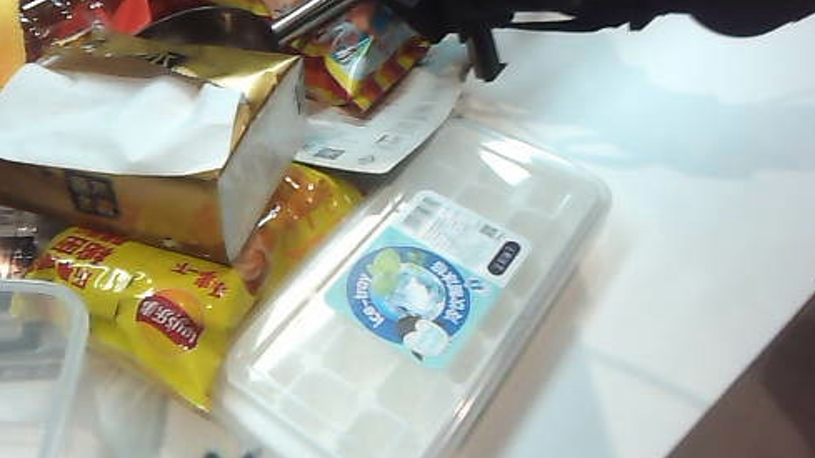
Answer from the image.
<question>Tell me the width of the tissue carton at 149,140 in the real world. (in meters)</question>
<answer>About 0.097 m.</answer>
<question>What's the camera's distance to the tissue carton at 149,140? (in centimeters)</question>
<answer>32.4 cm, roughly.</answer>
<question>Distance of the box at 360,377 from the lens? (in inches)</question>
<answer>13.9 in.</answer>
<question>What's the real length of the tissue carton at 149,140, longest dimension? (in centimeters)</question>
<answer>About 14.3 cm.</answer>
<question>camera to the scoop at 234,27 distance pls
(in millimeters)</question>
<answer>The scoop at 234,27 sits about 514 mm away.</answer>
